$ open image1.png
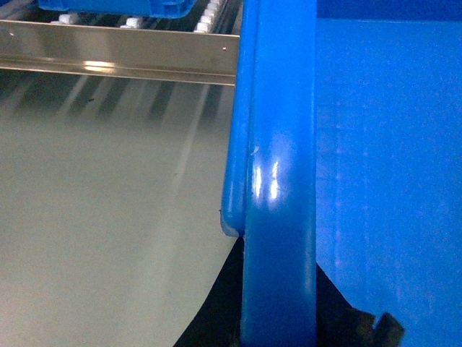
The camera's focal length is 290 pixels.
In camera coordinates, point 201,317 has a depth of 61 millimeters.
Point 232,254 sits 77 millimeters from the camera.
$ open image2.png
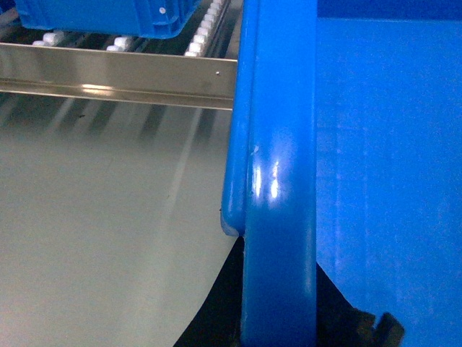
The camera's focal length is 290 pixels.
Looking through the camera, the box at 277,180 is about 66 millimeters away.
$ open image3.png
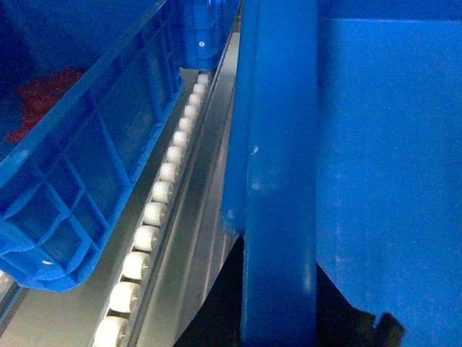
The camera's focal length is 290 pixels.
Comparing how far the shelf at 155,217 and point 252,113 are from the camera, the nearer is point 252,113.
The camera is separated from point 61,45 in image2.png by 631 millimeters.
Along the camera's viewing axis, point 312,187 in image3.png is 67 millimeters out.
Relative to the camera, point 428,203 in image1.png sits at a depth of 220 millimeters.
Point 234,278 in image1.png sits 69 millimeters from the camera.
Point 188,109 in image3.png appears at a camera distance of 495 millimeters.
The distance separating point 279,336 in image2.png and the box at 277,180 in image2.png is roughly 33 millimeters.
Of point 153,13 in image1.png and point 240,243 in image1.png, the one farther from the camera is point 153,13 in image1.png.
